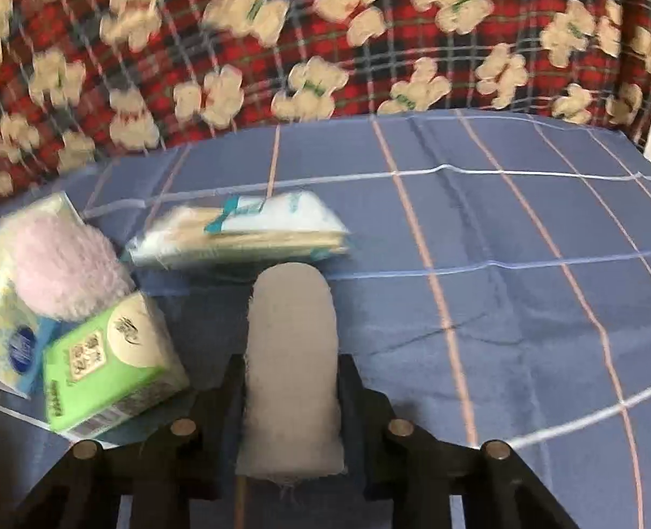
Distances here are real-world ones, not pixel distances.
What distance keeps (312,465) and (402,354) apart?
6.6 cm

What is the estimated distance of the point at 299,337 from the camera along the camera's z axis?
110 mm

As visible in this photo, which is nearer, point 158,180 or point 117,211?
point 117,211

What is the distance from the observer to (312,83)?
28.3 cm

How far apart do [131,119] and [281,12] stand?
0.605ft

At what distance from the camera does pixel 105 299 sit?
0.460 ft

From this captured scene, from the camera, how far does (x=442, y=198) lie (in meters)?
0.206

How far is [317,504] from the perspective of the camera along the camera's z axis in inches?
3.84

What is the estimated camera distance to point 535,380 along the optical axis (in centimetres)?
11.9

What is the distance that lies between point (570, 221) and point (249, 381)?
0.741 feet

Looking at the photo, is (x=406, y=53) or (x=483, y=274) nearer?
(x=483, y=274)

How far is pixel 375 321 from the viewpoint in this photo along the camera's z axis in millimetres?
150

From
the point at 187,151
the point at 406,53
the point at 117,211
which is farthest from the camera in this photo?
the point at 187,151

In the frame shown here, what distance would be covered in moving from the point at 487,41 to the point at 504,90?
0.059 m

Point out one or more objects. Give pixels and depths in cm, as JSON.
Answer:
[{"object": "blue checked bedsheet", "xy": [527, 242], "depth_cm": 17.5}, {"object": "rolled grey-white towel", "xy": [291, 366], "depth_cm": 10.3}, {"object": "green pocket-tissue pack", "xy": [112, 377], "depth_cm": 10.8}]

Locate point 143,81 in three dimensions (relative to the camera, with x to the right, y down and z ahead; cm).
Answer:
(-16.8, -17.9, 24.7)

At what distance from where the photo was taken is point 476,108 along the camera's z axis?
300 mm

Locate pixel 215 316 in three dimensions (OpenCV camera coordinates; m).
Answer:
(-0.055, 0.026, 0.158)
